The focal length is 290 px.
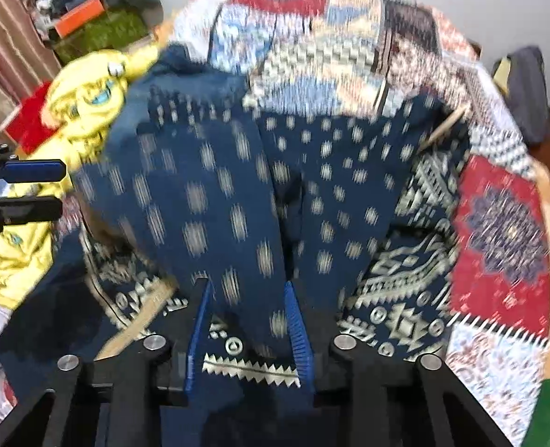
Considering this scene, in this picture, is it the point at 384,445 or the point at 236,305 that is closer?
the point at 384,445

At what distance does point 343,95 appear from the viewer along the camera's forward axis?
1.120 ft

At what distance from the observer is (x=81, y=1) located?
89.3 cm

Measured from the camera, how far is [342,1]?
0.539 metres

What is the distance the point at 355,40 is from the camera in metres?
0.427

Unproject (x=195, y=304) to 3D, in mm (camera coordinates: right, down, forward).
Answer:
(-27, 28, 94)

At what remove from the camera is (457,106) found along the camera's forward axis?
15.42 inches

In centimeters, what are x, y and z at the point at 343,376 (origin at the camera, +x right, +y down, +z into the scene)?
(2.0, 4.1, 6.9)

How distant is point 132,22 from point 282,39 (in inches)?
56.04

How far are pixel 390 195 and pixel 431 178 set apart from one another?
0.180 feet

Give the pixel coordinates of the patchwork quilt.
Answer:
(502, 235)

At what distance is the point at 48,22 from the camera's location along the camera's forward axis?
957 millimetres

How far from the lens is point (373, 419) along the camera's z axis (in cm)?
5.2

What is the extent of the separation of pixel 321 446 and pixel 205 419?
74 millimetres

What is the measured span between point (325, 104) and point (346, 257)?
0.212 metres

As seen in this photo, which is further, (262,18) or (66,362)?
(262,18)

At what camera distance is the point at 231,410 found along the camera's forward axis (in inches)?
5.98

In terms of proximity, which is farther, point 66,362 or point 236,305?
point 236,305
